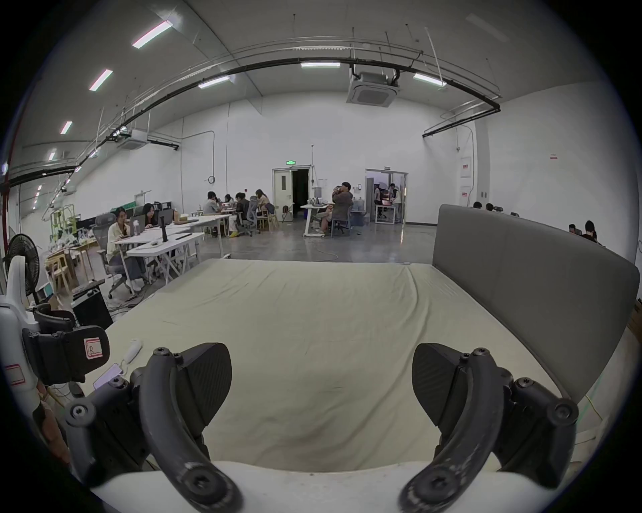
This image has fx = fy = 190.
Pixel (362,303) is at a depth of 0.9 m.
Behind pixel (458,307), at a greater camera distance, sits pixel (315,140), by 5.4 m.
Ranking pixel (337,139) and pixel (277,366) by depth, the farther comes out as pixel (337,139).
Pixel (415,103) appears at a camera distance of 5.4 m.
Relative to the camera, pixel (462,145) sits at a depth of 5.5 m.
The real-world distance between pixel (277,366) and pixel (362,303) is approximately 0.5 m.
Straight-line distance, pixel (458,307) to pixel (462,145): 8.5 m.
